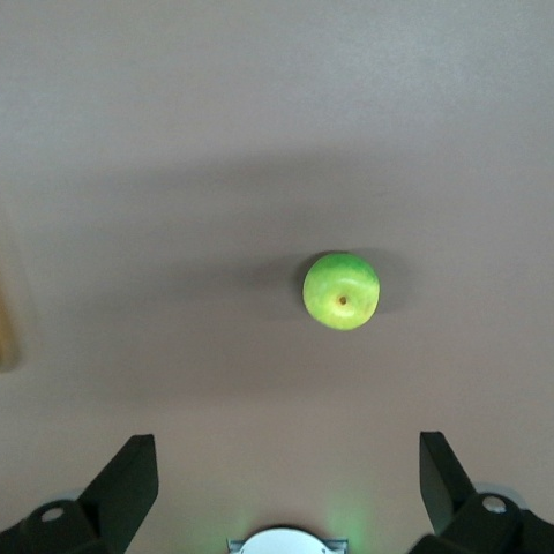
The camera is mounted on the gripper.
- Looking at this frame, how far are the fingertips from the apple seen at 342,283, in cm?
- 30.6 cm.
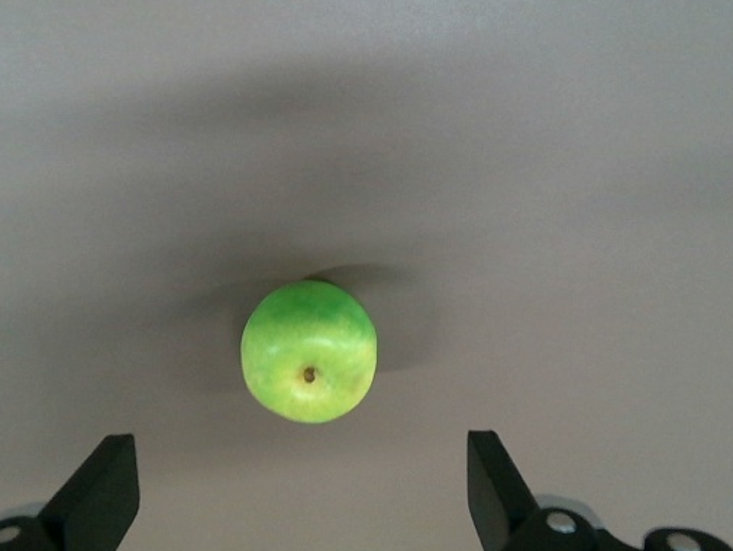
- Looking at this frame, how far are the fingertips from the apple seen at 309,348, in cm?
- 15.4 cm.
